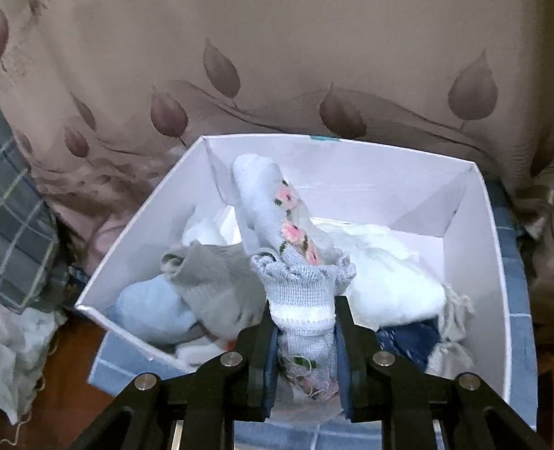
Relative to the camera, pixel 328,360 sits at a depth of 9.8 cm.
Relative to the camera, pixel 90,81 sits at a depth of 33.3 cm.
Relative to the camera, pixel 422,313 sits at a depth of 15.0 cm.
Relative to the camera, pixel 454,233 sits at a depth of 25.8 cm.
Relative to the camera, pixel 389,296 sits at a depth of 14.7 cm.
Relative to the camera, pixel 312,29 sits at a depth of 22.8 cm.
